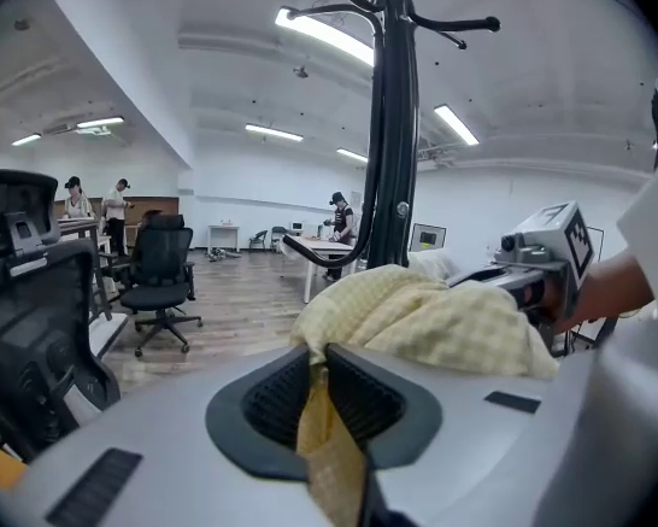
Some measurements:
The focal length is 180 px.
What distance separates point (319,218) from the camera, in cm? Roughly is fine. About 548 centimeters from the camera.
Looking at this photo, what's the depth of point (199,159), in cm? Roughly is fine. I'd say 338 centimeters.
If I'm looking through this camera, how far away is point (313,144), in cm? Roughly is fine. 449 centimeters from the camera.
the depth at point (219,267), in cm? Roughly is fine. 322 centimeters, roughly.
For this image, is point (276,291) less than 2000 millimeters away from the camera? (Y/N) N.
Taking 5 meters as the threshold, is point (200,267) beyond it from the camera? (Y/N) N.
